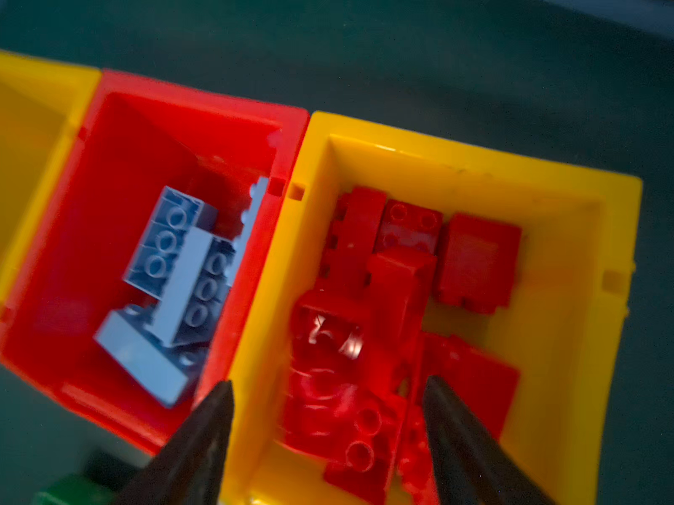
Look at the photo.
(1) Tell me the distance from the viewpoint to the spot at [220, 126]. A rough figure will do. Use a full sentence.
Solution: The spot at [220, 126] lies at roughly 14 centimeters from the camera.
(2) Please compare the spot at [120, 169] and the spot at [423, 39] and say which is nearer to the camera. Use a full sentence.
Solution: Weighing the spot at [120, 169] against the spot at [423, 39] for camera distance, the nearer is the spot at [120, 169].
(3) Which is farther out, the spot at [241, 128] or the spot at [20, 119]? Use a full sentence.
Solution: Between the spot at [241, 128] and the spot at [20, 119], the more distant from the lens is the spot at [20, 119].
